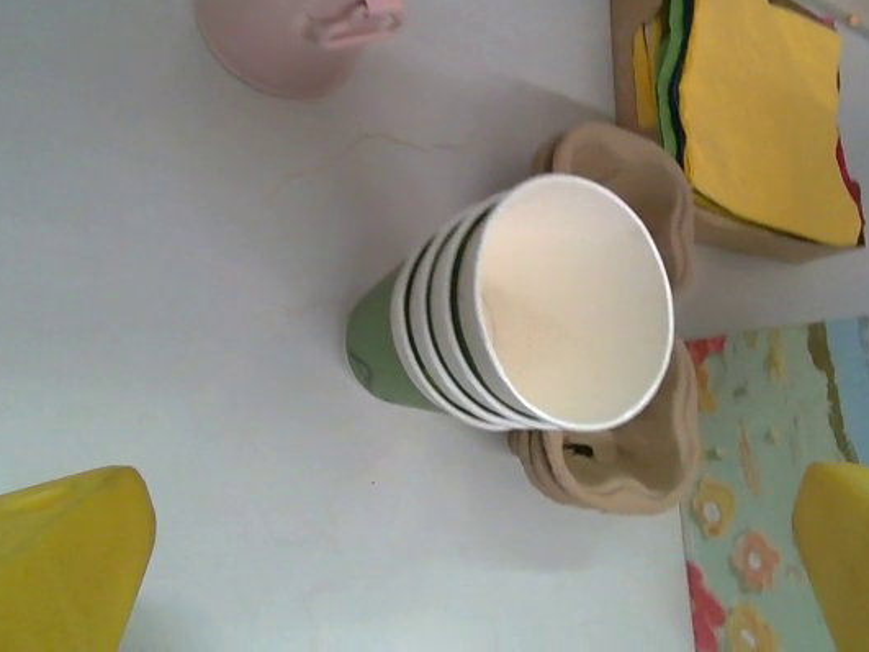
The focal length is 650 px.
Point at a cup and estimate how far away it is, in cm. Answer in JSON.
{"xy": [563, 303], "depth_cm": 26.2}
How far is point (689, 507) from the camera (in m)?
0.425
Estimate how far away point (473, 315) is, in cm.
20.3
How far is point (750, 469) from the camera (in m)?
0.388
